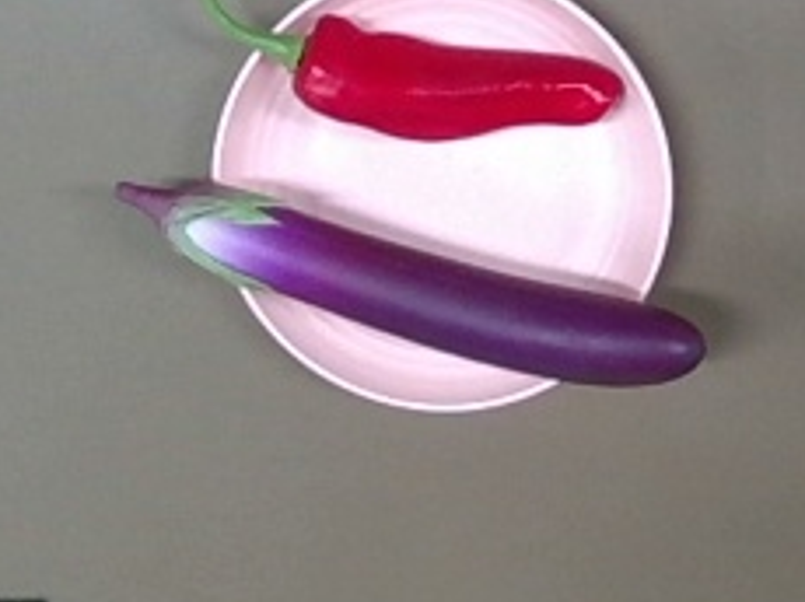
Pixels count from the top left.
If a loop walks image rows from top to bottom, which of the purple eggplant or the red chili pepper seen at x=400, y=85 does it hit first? the red chili pepper
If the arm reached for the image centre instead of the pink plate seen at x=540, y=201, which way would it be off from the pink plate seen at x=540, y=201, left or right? left
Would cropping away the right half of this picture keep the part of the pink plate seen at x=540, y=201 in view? no
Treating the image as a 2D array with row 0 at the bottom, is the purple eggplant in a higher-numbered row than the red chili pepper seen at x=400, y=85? no
